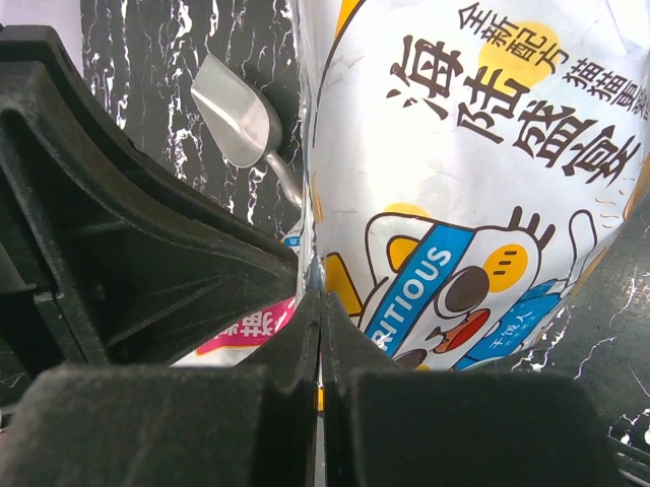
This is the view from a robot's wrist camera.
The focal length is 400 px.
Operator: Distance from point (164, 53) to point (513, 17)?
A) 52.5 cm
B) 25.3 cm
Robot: A) 52.5 cm
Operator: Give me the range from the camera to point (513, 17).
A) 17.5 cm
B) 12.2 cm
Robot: B) 12.2 cm
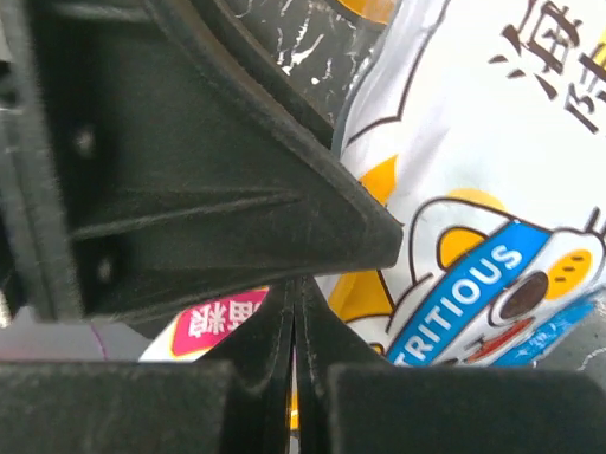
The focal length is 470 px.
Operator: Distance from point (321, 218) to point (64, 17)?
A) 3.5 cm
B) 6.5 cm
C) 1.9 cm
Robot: B) 6.5 cm
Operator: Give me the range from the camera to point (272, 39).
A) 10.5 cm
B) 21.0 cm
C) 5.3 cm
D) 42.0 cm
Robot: D) 42.0 cm
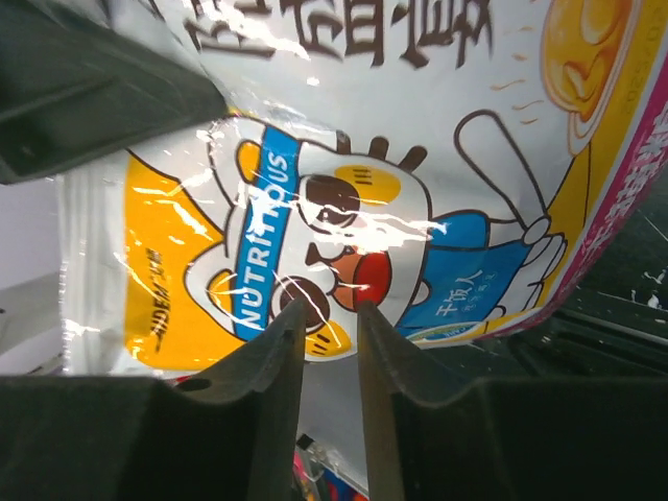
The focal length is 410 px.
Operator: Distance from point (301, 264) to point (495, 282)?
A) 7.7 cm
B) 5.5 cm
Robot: A) 7.7 cm
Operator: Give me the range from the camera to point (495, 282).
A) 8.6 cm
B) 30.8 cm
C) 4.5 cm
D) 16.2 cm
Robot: D) 16.2 cm
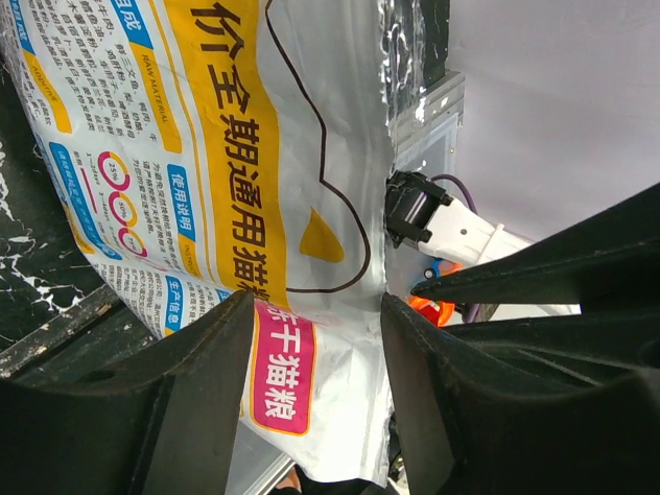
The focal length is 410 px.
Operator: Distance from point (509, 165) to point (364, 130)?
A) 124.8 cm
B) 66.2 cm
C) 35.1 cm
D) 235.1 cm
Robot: B) 66.2 cm
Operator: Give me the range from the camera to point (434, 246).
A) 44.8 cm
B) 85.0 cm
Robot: A) 44.8 cm
